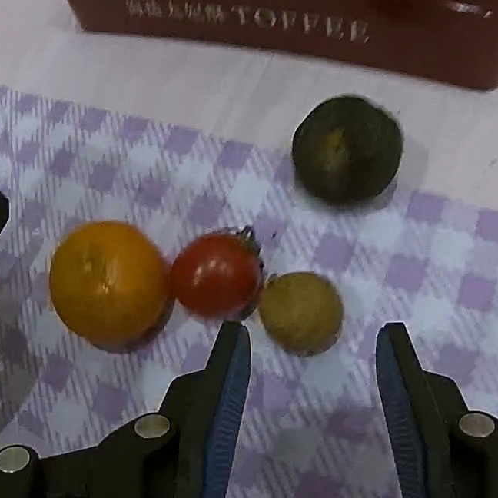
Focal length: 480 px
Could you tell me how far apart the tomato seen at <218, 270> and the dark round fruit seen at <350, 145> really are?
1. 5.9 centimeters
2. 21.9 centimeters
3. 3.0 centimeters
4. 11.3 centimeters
1
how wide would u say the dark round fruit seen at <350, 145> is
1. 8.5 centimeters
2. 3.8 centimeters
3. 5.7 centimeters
2
